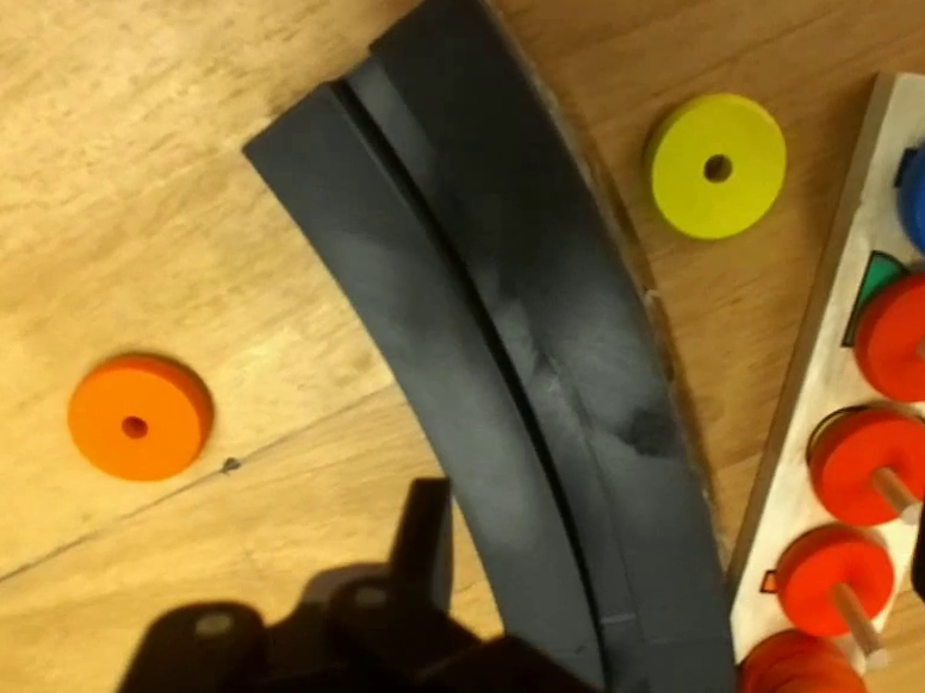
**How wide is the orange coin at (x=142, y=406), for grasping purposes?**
3.9 centimeters.

